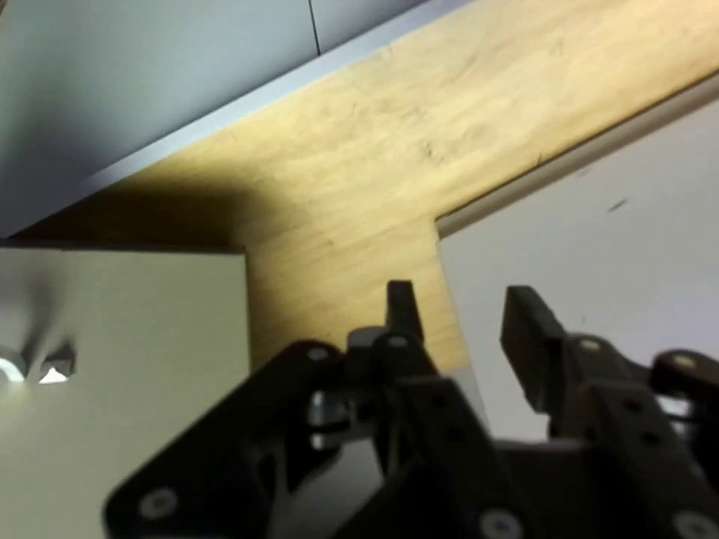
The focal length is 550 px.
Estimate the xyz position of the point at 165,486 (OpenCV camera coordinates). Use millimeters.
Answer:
(-29, 32, 82)

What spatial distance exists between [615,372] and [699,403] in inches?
0.66

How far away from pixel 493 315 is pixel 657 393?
16.29 inches

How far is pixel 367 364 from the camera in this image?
126 millimetres

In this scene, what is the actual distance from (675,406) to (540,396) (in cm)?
3.1

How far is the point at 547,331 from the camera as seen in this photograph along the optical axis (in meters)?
0.137

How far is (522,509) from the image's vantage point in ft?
0.234

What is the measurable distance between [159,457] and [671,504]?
0.075m

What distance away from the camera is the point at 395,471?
9.7 centimetres

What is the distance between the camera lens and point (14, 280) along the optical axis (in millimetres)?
403

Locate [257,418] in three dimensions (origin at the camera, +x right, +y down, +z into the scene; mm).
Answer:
(-18, 26, 97)

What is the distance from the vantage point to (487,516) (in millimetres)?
70

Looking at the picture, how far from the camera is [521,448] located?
3.79 inches

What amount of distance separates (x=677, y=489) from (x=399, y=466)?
41mm

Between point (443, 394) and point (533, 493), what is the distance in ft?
0.071

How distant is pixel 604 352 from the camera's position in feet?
0.412

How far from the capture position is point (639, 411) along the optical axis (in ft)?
0.316

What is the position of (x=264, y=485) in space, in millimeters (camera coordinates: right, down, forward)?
(-16, 37, 94)
